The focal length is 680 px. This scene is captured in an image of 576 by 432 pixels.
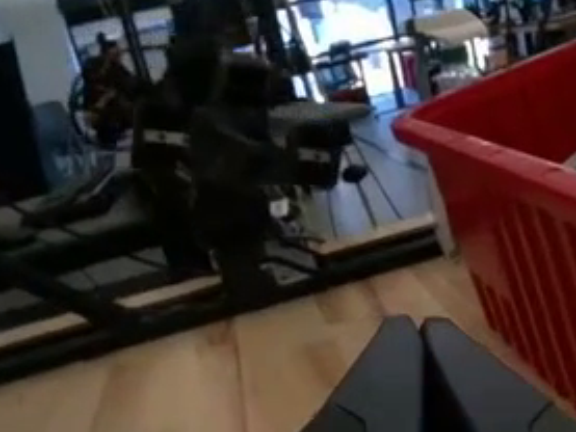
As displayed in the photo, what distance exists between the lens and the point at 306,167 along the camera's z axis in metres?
0.639

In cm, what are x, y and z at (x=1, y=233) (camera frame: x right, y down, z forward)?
(-47.8, 3.0, 118.1)

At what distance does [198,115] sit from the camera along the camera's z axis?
0.601 metres

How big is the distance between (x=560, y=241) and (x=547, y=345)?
11.8 centimetres

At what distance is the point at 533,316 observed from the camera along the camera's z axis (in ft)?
1.427

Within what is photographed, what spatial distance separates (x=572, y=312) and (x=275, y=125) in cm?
34.6

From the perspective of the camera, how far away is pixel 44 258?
1.123m

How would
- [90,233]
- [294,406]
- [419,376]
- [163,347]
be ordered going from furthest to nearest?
[90,233] → [163,347] → [294,406] → [419,376]

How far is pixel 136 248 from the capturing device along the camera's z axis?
114.3 cm

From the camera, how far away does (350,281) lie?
31.76 inches

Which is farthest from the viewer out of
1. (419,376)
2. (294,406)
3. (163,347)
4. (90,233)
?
(90,233)

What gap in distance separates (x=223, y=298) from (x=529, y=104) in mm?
412

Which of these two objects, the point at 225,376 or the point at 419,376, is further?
the point at 225,376

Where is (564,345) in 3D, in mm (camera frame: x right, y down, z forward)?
(173, 81, 405)

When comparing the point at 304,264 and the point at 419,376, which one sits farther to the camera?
the point at 304,264

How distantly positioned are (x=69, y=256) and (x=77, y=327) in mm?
330

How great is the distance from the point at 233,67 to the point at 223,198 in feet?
0.580

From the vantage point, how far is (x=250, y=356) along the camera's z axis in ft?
2.228

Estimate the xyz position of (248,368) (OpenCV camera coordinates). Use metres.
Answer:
(-0.037, 0.147, 0.654)

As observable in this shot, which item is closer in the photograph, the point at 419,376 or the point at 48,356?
the point at 419,376

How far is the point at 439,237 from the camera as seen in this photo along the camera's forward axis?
2.562ft

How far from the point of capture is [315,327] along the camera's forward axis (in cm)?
70.5

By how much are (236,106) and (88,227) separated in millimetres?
623
